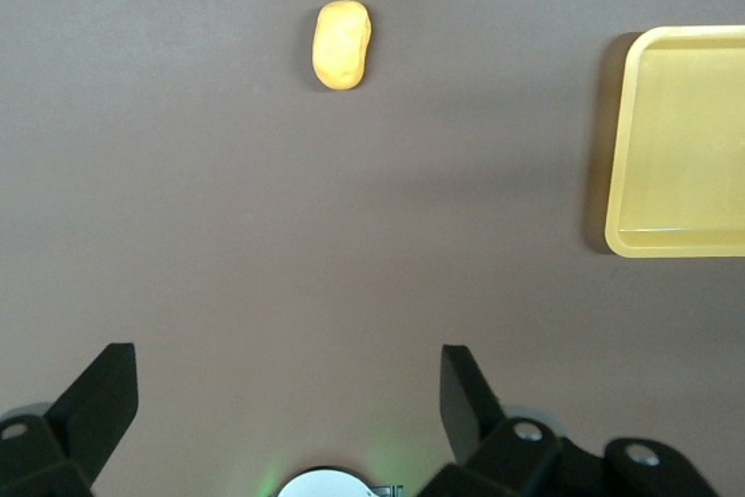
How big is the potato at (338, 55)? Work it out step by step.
Real size ≈ 8.9 cm
Edge pixels: (333, 89), (348, 0)
Size in pixels = √((348 − 333)² + (89 − 0)²) = 90 px
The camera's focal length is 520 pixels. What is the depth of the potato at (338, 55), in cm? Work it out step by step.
Distance from the camera = focal length × real size ÷ size in pixels = 520 × 8.9 ÷ 90 = 51.4 cm
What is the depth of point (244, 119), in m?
0.594
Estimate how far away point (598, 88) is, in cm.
57.6
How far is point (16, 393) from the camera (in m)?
0.686
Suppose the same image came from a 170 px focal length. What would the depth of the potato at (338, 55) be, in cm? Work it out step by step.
Distance from the camera = focal length × real size ÷ size in pixels = 170 × 8.9 ÷ 90 = 16.8 cm
